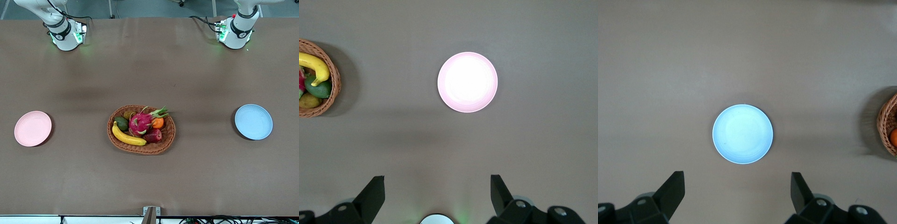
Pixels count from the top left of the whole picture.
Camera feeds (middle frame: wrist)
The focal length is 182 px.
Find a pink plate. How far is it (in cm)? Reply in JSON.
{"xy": [468, 82], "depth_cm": 61.0}
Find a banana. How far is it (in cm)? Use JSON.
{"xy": [315, 67], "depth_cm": 55.4}
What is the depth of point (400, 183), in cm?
69.0
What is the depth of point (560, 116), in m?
0.634
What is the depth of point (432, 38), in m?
0.596
